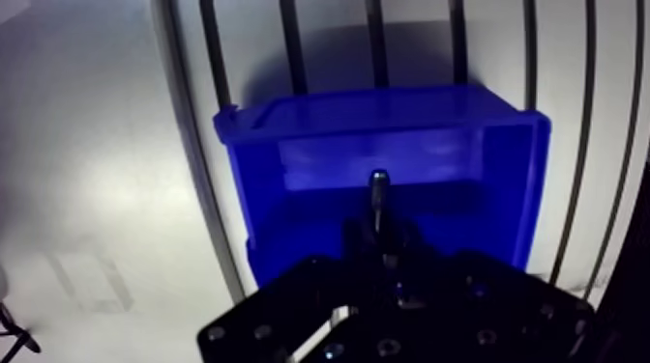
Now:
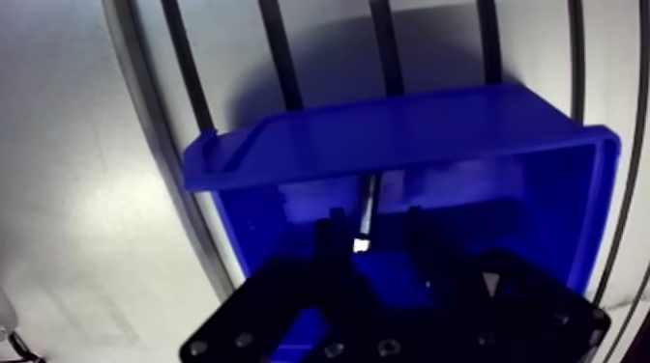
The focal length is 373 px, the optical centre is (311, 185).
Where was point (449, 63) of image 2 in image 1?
[425, 65]
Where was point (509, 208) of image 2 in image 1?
[471, 186]
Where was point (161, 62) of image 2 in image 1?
[192, 46]
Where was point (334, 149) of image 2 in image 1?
[336, 117]
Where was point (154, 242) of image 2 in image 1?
[165, 204]
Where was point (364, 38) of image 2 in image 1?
[360, 41]
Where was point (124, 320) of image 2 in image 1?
[122, 283]
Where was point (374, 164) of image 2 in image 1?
[367, 126]
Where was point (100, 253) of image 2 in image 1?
[110, 215]
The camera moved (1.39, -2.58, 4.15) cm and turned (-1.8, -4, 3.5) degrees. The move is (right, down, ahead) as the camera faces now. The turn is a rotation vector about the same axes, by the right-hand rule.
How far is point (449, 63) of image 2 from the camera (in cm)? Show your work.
In image 1: (425, 65)
Lens distortion: too large to triangulate
Estimated depth ≈ 15.9 cm
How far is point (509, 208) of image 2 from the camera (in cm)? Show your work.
In image 1: (471, 186)
Lens distortion: too large to triangulate
Estimated depth ≈ 18.5 cm
